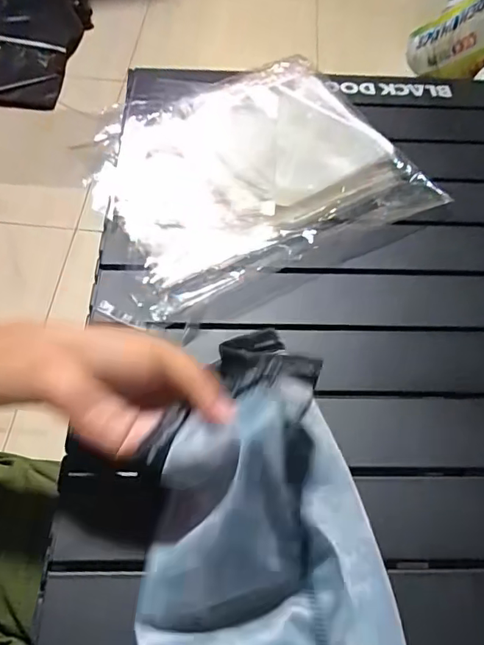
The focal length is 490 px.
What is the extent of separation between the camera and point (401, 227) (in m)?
0.46

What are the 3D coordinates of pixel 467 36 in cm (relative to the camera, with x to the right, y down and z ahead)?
(48.6, -61.8, 105.3)

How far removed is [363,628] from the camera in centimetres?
28.8

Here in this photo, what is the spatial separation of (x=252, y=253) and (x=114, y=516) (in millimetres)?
232

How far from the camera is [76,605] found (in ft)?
0.97

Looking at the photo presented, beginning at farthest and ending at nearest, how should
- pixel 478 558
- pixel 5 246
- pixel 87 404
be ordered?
pixel 5 246 > pixel 478 558 > pixel 87 404

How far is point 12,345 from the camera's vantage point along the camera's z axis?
284mm

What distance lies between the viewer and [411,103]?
56.3cm

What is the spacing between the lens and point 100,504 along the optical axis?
0.33 m

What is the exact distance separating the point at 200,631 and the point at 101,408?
14.0 centimetres

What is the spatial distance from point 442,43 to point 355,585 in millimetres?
1257

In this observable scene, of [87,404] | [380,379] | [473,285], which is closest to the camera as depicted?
[87,404]

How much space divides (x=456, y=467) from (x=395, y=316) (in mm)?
126

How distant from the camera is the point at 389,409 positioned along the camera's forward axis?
372 mm

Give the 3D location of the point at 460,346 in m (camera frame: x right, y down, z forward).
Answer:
(0.179, 0.020, 0.399)

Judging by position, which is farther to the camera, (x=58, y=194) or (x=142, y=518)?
(x=58, y=194)

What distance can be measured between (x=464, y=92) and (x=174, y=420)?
0.54 meters

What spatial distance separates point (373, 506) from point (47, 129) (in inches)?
46.56

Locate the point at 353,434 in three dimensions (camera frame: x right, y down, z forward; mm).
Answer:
(82, 82, 356)

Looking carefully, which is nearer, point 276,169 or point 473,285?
point 473,285

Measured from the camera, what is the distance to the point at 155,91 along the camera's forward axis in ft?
1.68

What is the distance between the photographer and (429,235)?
45.9 centimetres
